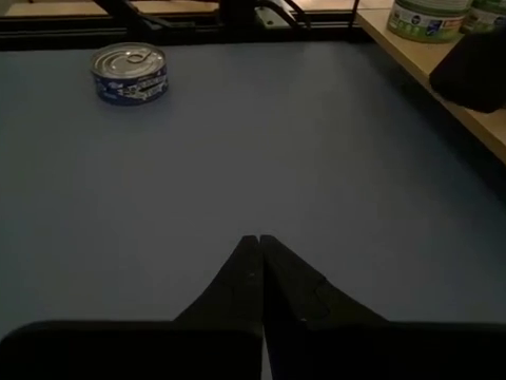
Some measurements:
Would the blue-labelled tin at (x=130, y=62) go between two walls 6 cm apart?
no
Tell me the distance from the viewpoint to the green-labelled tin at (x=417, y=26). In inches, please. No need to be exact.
approx. 16 in
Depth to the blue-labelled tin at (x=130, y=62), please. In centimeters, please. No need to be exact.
approx. 38 cm
